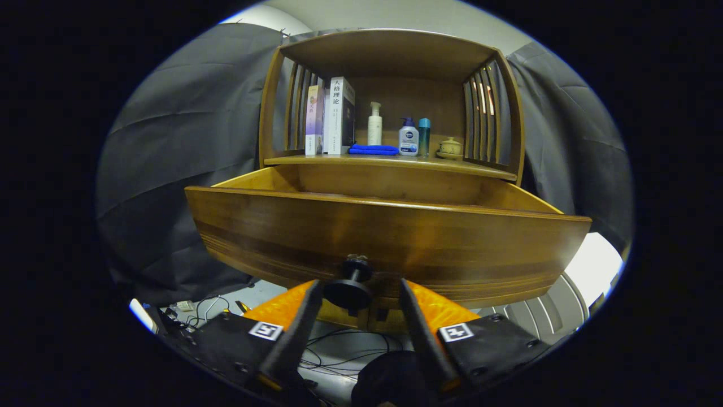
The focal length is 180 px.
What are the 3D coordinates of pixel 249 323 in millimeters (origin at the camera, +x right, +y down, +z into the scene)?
(-58, 64, 61)

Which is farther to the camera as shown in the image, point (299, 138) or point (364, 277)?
point (299, 138)

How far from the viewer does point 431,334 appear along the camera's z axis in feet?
0.217

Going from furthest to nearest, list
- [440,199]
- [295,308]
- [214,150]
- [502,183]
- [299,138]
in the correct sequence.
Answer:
[214,150] > [299,138] > [440,199] > [502,183] > [295,308]

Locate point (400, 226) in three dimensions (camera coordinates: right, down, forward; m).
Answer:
(0.025, 0.013, 0.134)

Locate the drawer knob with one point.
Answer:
(351, 285)

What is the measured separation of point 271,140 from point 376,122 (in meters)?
0.311

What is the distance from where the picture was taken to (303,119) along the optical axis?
453 mm

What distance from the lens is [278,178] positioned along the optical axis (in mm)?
389

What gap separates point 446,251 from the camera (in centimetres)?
13.6

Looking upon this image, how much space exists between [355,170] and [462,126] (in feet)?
1.488

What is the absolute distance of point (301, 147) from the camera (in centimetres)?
50.0

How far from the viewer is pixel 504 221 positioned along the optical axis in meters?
0.117

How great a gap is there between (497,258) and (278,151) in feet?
1.596

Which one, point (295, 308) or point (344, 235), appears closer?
point (295, 308)

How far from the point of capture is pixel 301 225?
15.1 cm

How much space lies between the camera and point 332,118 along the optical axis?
425 millimetres

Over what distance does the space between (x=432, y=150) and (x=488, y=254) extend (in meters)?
0.557
